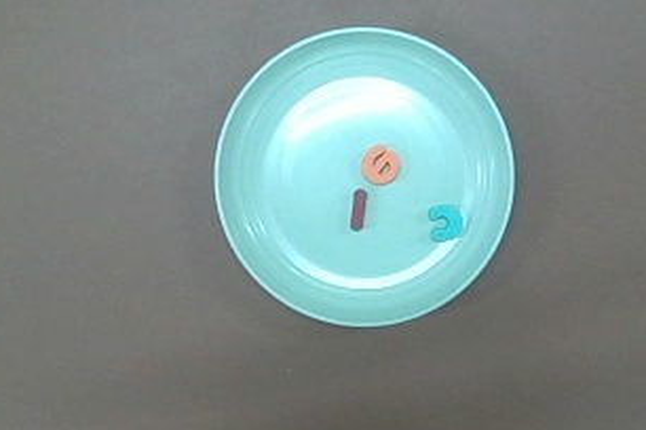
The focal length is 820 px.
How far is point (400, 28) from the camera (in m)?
0.55
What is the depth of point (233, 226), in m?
0.55
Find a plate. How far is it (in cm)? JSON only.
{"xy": [351, 95], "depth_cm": 55.1}
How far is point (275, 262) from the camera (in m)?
0.56
